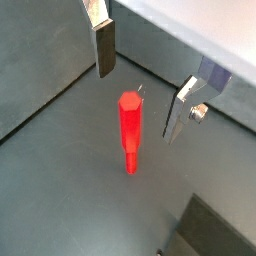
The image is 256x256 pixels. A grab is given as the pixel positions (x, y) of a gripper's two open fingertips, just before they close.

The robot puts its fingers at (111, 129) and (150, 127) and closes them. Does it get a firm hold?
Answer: Yes

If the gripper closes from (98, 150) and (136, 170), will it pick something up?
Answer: No

